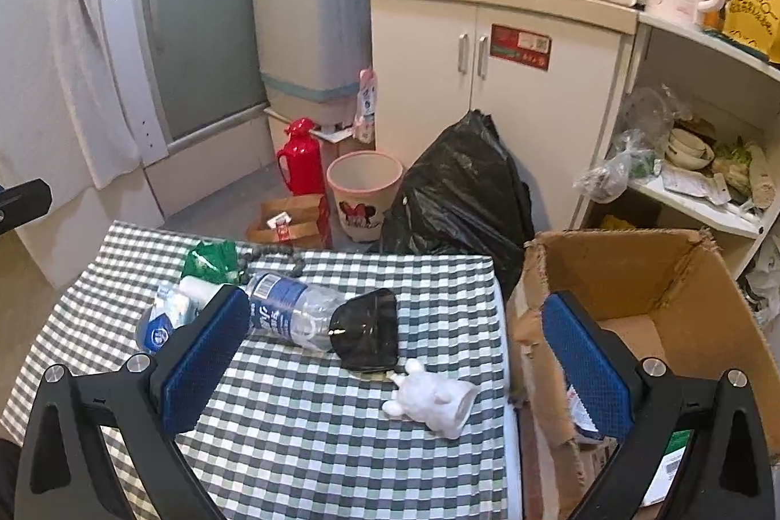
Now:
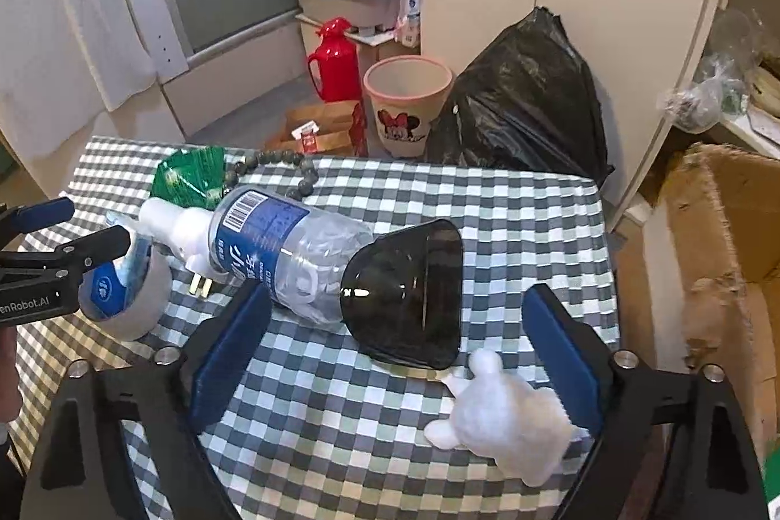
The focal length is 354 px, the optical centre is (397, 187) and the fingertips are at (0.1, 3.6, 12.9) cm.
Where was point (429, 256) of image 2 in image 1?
[378, 310]
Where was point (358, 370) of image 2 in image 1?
[341, 378]
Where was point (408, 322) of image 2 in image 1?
[368, 347]
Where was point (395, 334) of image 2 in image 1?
[361, 354]
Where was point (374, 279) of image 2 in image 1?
[347, 323]
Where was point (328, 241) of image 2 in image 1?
[319, 303]
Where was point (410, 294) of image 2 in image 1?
[368, 331]
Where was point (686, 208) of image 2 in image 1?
[528, 272]
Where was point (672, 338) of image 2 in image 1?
[525, 346]
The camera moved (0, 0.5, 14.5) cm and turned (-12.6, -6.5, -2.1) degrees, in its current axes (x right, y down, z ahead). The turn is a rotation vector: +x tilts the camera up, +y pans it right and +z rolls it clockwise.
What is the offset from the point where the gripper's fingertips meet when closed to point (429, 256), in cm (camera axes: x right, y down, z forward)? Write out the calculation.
Match in image 1: (378, 310)
Lens distortion: too large to triangulate
Depth ≈ 16.1 cm
Right of the camera = (x - centre x) · depth / focal length = (429 - 397) · 16.1 / 354 = 1.5 cm
Down from the camera = (y - centre y) · depth / focal length = (256 - 187) · 16.1 / 354 = 3.1 cm
Offset = (right, down, depth) - fingertips = (1.5, 3.1, 16.1) - (0.1, 3.6, 12.9) = (1.4, -0.5, 3.2) cm
Between the fingers? no
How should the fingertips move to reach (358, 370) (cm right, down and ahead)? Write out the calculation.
Match in image 1: (341, 378)
Lens distortion: too large to triangulate
Depth ≈ 17.4 cm
Right of the camera ≈ -2.2 cm
Down from the camera ≈ 10.0 cm
Offset = (right, down, depth) - fingertips = (-2.2, 10.0, 17.4) - (0.1, 3.6, 12.9) = (-2.3, 6.4, 4.5) cm
Between the fingers? no
